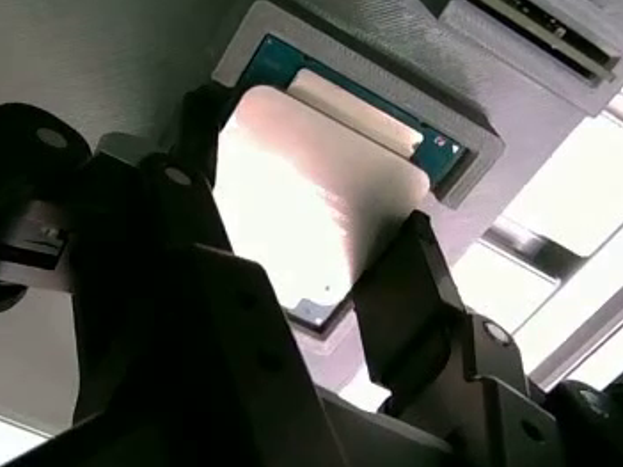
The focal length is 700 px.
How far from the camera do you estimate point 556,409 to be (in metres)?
0.112

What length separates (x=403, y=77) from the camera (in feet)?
0.473

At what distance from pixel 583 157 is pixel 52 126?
117 mm

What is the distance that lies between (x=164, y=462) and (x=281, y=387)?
15mm

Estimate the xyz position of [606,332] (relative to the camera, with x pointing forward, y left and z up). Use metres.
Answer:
(0.194, -0.078, -0.026)

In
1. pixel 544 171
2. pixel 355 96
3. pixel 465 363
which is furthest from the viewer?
pixel 544 171

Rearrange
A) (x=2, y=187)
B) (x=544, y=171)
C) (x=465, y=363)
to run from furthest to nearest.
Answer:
(x=544, y=171), (x=465, y=363), (x=2, y=187)

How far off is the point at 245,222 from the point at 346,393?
0.075m

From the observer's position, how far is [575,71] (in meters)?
0.121

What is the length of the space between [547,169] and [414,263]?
4.7 cm

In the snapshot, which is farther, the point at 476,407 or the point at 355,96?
the point at 355,96

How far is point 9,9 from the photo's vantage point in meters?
0.131

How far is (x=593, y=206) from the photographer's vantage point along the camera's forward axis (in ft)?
0.568

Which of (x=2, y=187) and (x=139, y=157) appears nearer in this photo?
(x=2, y=187)

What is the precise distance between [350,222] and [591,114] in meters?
0.049

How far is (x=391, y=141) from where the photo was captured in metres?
0.140

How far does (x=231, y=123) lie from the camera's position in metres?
0.133

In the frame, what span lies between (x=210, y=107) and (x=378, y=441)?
0.246 ft

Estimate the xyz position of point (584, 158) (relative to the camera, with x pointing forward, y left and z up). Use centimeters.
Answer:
(16.6, -6.2, 1.7)

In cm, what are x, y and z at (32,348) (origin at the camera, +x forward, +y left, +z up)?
(17.6, 7.2, -3.0)

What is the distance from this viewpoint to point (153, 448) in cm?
7.2

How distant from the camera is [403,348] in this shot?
0.436ft
